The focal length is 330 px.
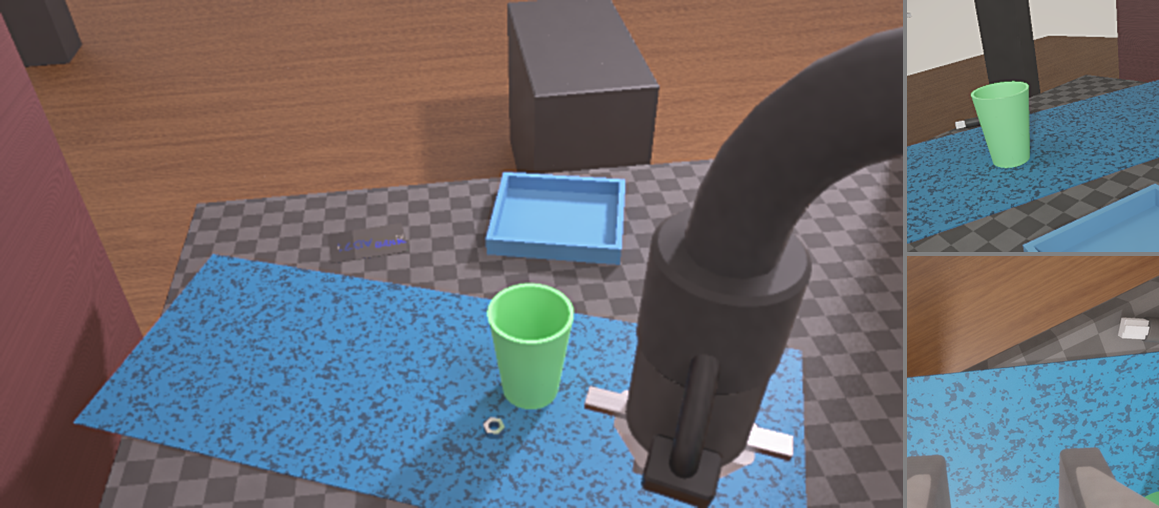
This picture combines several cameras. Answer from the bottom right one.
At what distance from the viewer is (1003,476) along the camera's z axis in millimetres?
252

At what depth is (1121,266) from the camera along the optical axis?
3.325 feet

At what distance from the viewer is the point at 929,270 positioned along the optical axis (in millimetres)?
931

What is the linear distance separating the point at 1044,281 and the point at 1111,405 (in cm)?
81.4

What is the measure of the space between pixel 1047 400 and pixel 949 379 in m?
0.069

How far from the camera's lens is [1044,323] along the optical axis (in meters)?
1.040

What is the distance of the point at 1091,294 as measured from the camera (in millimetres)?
1029

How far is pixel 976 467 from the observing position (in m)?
0.246

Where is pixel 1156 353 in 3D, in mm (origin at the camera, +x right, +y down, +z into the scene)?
(82, -19, 233)

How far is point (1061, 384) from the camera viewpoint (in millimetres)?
231

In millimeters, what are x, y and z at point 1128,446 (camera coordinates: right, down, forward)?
(71, 48, 258)

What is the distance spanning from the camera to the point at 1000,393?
8.92 inches

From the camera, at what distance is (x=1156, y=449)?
10.34 inches

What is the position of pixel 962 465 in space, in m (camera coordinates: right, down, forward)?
(-0.053, 0.062, 0.243)
